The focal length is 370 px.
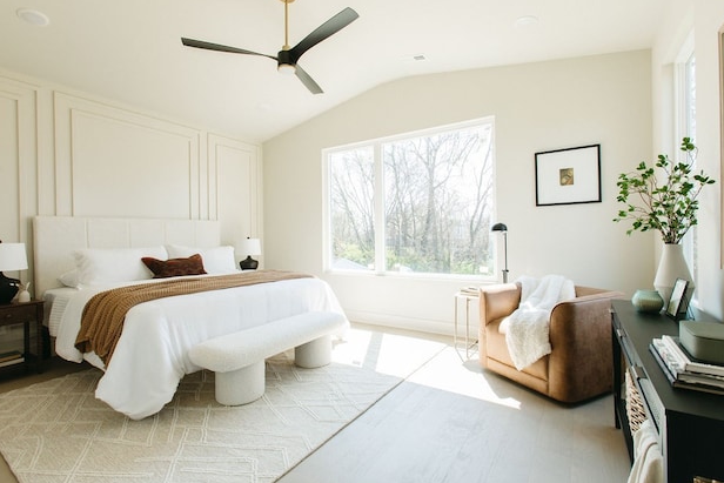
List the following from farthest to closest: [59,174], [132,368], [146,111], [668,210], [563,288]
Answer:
1. [146,111]
2. [59,174]
3. [563,288]
4. [132,368]
5. [668,210]

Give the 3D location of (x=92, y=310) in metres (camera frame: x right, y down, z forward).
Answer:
(-1.94, 0.50, 2.62)

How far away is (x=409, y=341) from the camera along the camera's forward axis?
382cm

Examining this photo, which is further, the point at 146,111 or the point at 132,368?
the point at 146,111

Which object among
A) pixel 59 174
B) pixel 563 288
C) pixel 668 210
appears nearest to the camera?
pixel 668 210

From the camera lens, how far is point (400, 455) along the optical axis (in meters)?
1.94

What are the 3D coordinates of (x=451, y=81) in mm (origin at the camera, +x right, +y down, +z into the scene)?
(977, -1739, 3983)

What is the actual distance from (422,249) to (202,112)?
3.20 meters

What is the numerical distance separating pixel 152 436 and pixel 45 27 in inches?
126

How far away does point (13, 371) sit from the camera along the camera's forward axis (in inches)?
118

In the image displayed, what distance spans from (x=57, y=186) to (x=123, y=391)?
2527 millimetres

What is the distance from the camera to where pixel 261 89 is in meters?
4.23

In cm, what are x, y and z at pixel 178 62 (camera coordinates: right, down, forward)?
(-180, -175, 354)

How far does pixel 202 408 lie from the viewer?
7.99 feet

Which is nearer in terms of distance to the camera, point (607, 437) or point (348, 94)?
point (607, 437)

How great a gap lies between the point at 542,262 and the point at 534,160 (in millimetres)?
974

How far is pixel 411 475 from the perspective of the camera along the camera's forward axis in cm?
178

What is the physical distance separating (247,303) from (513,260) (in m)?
2.52

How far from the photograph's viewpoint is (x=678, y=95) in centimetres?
259

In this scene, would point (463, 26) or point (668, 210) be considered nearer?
point (668, 210)

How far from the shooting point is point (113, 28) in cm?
297

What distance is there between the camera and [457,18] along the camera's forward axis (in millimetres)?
2909

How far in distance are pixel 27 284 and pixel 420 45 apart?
4134 millimetres
